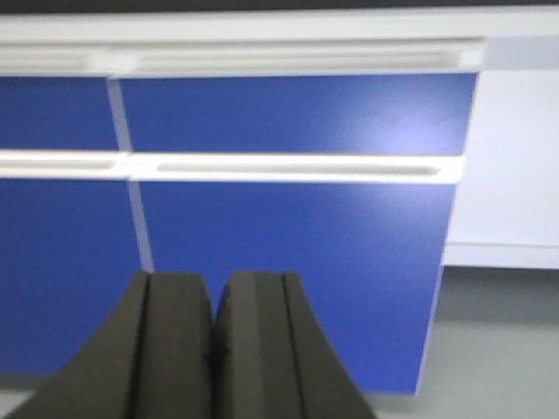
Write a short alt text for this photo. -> A robot gripper faces blue cabinet fronts with white trim above a grey floor.
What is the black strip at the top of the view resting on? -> The black strip is on top of the cabinet unit.
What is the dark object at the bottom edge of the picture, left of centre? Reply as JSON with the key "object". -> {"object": "gripper"}
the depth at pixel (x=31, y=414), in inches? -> 3.0 inches
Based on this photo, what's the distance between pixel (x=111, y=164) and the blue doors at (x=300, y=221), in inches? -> 9.2 inches
